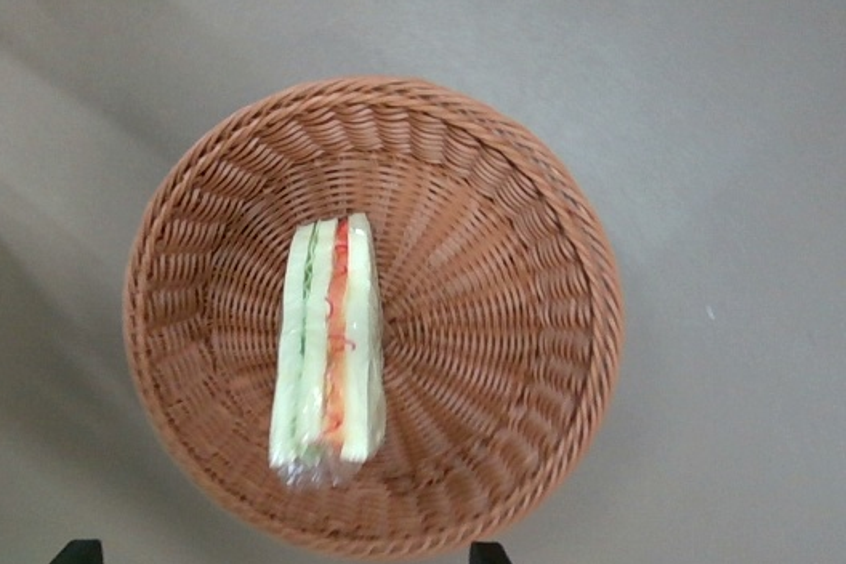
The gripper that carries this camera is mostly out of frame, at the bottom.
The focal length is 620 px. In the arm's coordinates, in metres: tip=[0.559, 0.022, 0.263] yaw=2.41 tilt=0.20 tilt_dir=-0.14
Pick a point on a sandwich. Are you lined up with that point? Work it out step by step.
Sandwich: at (330, 353)
Going straight down, the gripper lands at: (365, 364)
Gap right in the picture ≈ -0.018 m
Gap up in the picture ≈ 0.005 m
Picture right, in the arm's axes = (cos(yaw), sin(yaw)) = (cos(2.41), sin(2.41)) = (-0.744, 0.668)
Picture up, in the arm's axes = (-sin(yaw), cos(yaw)) = (-0.668, -0.744)
Move = gap right × picture right + gap up × picture up = -0.018 × (-0.744, 0.668) + 0.005 × (-0.668, -0.744) = (0.010, -0.016) m
Goal = tip + move = (0.559, 0.022) + (0.010, -0.016) = (0.569, 0.006) m
Length of the move = √(0.010² + (-0.016)²) = 0.019 m
Lined up (within 0.02 m)? 0.019 < 0.02, so yes
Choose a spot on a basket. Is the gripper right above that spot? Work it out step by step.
Basket: at (494, 277)
Going straight down, the gripper lands at: (365, 364)
Gap right in the picture ≈ 0.070 m
Gap up in the picture ≈ 0.033 m
Picture right, in the arm's axes = (cos(yaw), sin(yaw)) = (cos(2.41), sin(2.41)) = (-0.744, 0.668)
Picture up, in the arm's axes = (-sin(yaw), cos(yaw)) = (-0.668, -0.744)
Move = gap right × picture right + gap up × picture up = 0.070 × (-0.744, 0.668) + 0.033 × (-0.668, -0.744) = (-0.074, 0.022) m
Goal = tip + move = (0.559, 0.022) + (-0.074, 0.022) = (0.485, 0.044) m
Length of the move = √((-0.074)² + 0.022²) = 0.077 m
Lined up (within 0.02 m)? 0.077 ≥ 0.02, so no
